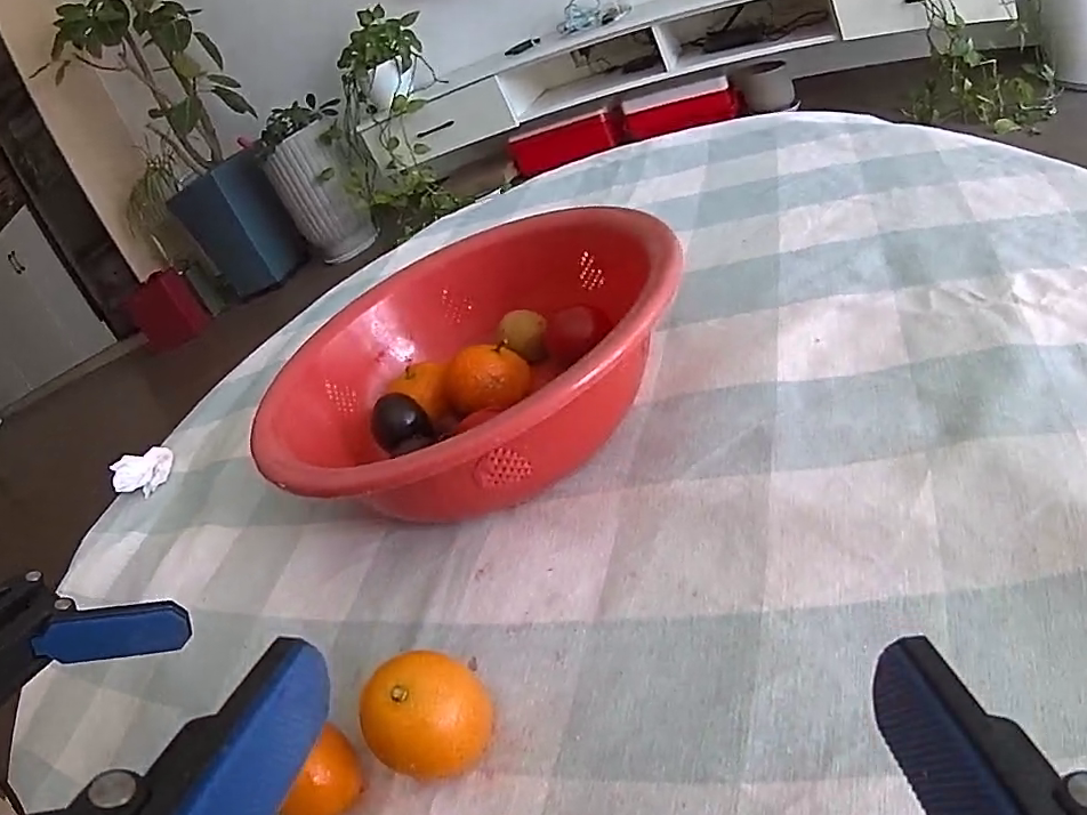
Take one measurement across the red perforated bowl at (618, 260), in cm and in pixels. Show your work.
Real size: about 16.3 cm
Opposite edges: (276, 484), (681, 268)
Apparent size = sqrt((681 - 276)^2 + (484 - 268)^2) = 459 px
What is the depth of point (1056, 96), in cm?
145.8
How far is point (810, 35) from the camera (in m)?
1.640
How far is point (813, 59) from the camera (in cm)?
193.3
